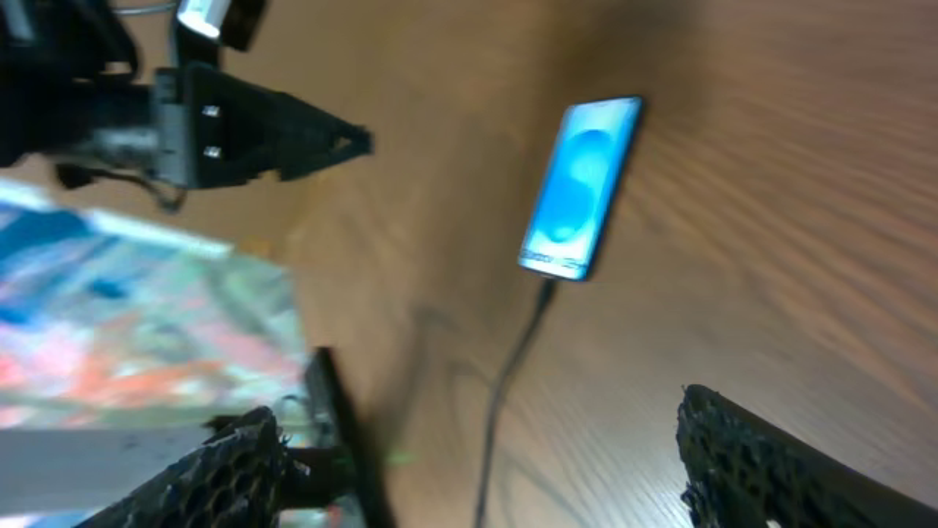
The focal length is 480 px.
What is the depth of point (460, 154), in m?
0.57
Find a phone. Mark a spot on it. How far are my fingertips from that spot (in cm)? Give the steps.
Where the fingertips would meet: pixel (463, 436), depth ≈ 9.5 cm
Phone: pixel (601, 122), depth ≈ 39.6 cm
Ahead = object depth − fingertip depth = 39.6 − 9.5 = 30.1 cm
Right of the fingertips ≈ 11.4 cm
Down from the fingertips ≈ -15.1 cm
Straight-line distance = √(ahead² + right² + down²) = √(30.1² + 11.4² + (-15.1)²) = 35.6 cm
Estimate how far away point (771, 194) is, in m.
0.29
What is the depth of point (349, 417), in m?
0.58
